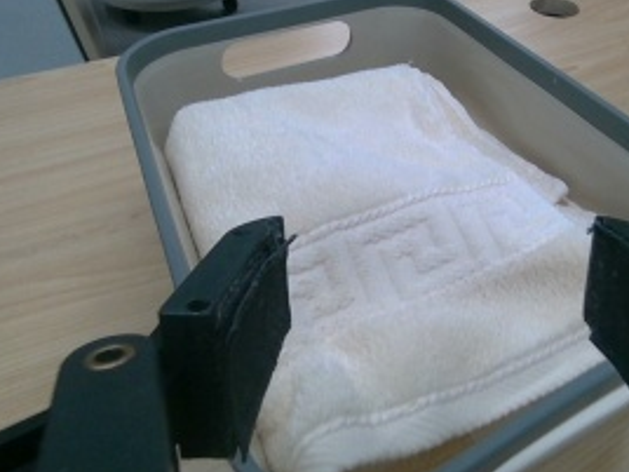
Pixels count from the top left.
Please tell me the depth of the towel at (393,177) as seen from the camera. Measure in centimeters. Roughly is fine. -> Approximately 23 cm.
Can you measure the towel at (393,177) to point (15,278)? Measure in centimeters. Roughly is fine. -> Approximately 21 cm.
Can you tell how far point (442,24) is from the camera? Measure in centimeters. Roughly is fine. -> Approximately 31 cm.
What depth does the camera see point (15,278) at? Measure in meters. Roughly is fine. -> Approximately 0.30 m.
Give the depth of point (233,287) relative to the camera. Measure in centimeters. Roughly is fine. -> Approximately 8 cm.
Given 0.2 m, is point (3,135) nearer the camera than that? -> No.
